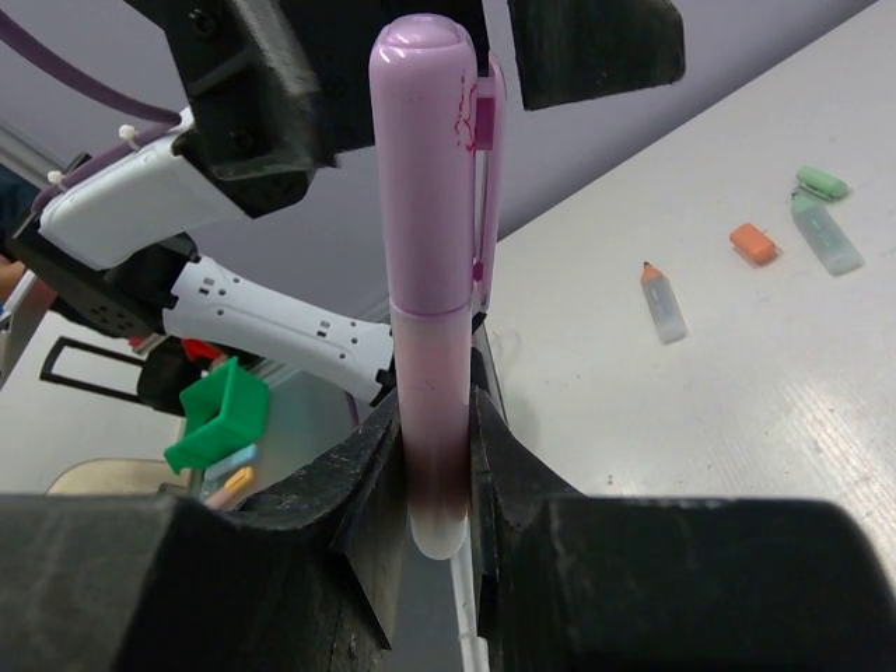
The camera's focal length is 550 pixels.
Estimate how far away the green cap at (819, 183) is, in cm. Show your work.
True span ≈ 4.7 cm
Endpoints: (797, 172), (845, 196)
Span in pixels = sqrt((845 - 797)^2 + (196 - 172)^2) = 54 px
Depth = focal length * true span / span in pixels = 550 * 4.7 / 54 = 47.9 cm
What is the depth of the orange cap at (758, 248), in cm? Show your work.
True span ≈ 4.2 cm
Endpoints: (739, 229), (771, 260)
Span in pixels = sqrt((771 - 739)^2 + (260 - 229)^2) = 45 px
Depth = focal length * true span / span in pixels = 550 * 4.2 / 45 = 51.3 cm
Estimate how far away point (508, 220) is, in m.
0.781
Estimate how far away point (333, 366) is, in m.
0.491
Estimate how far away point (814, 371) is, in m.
0.437
